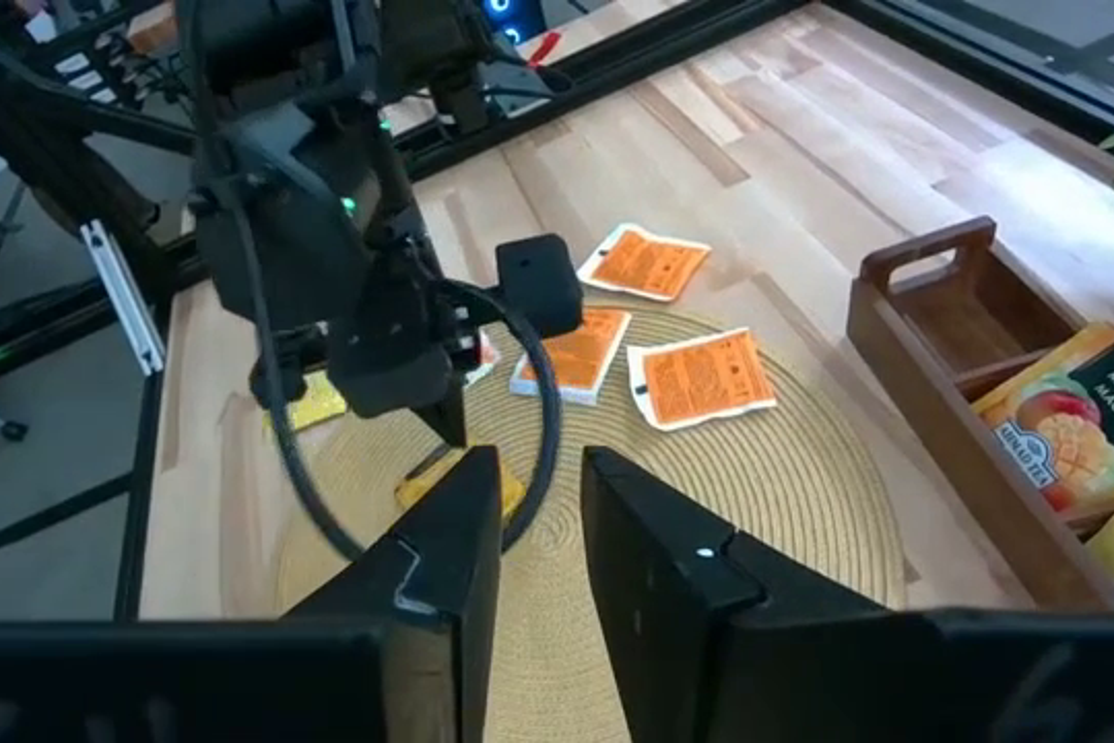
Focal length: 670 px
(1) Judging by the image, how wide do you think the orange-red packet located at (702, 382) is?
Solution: 0.082 meters
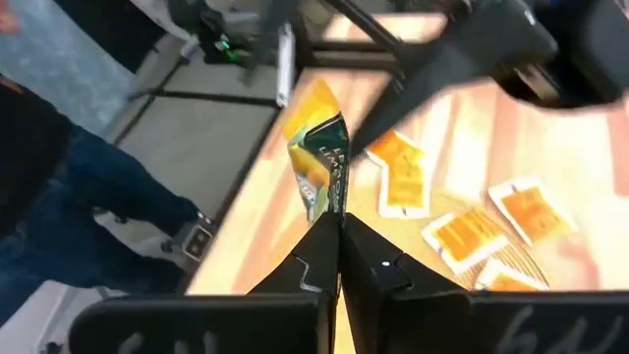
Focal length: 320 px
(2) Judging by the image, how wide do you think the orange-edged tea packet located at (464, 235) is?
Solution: 0.082 meters
